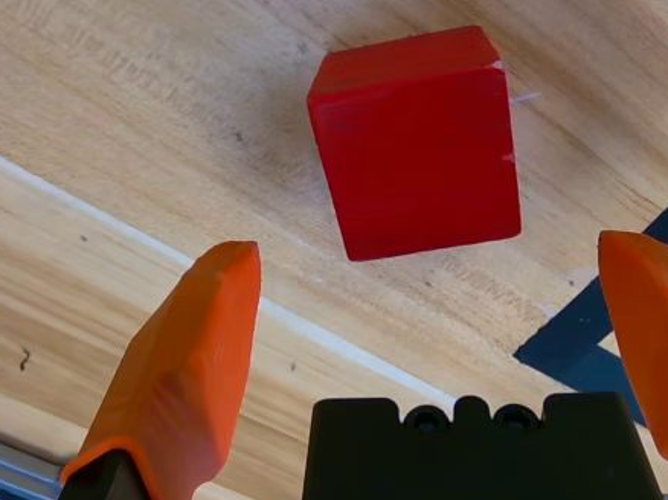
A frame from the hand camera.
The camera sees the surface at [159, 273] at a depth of 19 cm.
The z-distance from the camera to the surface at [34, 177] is 18 cm.
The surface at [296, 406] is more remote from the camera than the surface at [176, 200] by 4 cm.
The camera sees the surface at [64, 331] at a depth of 21 cm.
